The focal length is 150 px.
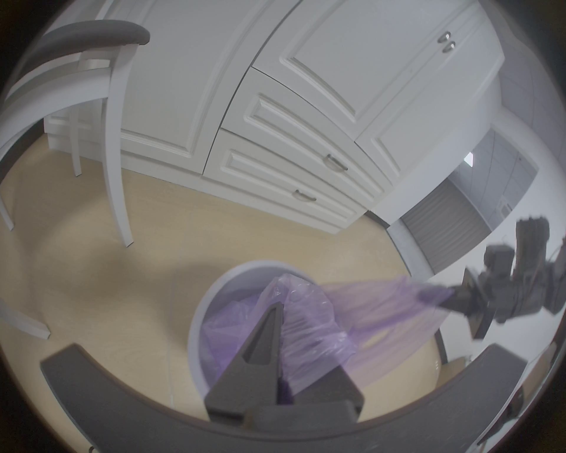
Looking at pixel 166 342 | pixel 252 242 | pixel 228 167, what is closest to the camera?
pixel 166 342

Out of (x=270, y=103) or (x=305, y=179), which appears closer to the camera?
(x=270, y=103)

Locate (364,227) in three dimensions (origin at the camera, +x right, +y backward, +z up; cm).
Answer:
(83.3, -145.2, 0.0)

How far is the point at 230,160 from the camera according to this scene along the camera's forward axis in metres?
0.460

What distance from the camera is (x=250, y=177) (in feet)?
1.733

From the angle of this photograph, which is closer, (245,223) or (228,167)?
(228,167)

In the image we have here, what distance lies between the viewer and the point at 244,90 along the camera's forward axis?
30.5 centimetres

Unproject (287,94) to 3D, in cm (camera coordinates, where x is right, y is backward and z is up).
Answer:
(1.3, -32.8, 35.4)

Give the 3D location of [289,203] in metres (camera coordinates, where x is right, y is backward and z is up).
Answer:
(0.029, -0.657, 0.104)

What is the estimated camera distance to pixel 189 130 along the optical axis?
13.92 inches

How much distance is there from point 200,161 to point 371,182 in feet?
2.288

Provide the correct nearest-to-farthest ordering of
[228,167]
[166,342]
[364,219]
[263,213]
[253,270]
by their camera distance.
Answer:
[253,270], [166,342], [228,167], [263,213], [364,219]

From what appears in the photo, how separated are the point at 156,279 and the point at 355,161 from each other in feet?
2.409

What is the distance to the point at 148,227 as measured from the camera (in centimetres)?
35.1

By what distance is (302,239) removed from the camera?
2.382ft

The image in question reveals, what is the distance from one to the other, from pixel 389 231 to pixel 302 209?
225.5 centimetres

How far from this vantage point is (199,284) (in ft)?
1.162

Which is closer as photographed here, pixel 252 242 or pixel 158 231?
pixel 158 231

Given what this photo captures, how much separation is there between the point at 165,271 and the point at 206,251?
0.131 m

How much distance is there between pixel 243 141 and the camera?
1.376 feet

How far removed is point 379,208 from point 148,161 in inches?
83.82

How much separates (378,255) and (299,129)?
1.294 m

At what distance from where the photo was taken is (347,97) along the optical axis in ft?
1.131
